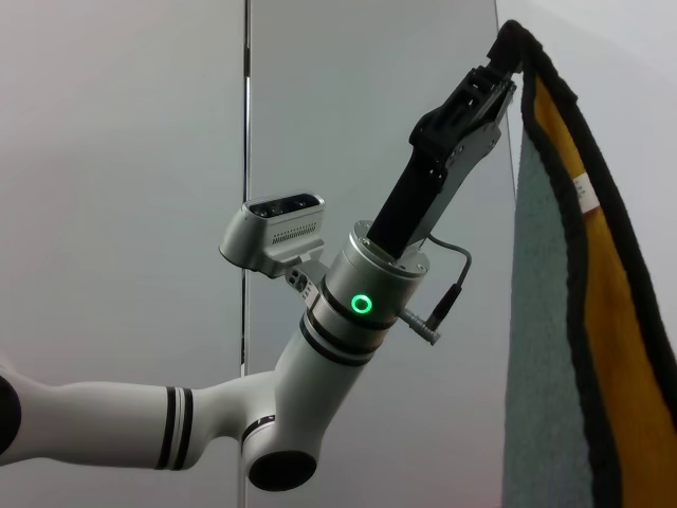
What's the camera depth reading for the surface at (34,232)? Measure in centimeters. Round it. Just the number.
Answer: 72
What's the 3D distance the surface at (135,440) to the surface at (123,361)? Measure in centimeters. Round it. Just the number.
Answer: 31
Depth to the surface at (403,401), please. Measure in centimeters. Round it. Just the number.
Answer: 79
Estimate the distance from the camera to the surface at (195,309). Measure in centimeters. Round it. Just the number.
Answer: 75
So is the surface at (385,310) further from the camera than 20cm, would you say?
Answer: Yes
